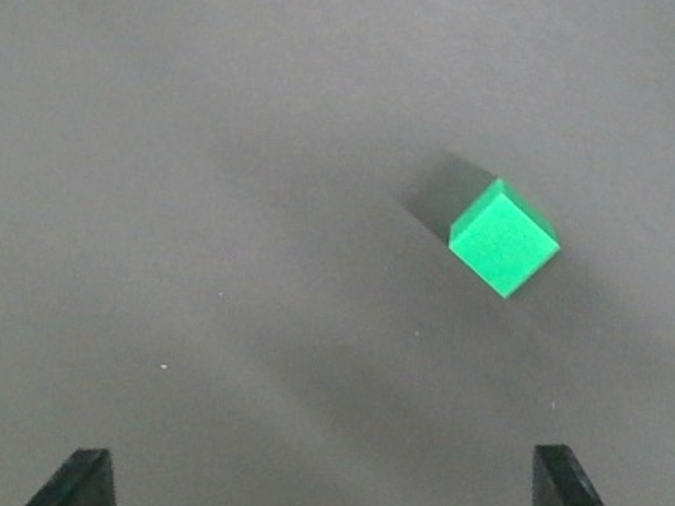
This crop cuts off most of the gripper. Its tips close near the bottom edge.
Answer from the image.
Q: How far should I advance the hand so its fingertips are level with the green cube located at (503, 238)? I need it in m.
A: Close to 0.161 metres.
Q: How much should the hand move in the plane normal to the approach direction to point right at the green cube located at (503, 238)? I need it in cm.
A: It's 6.9 centimetres to the right and 4.2 centimetres up in the gripper's frame.
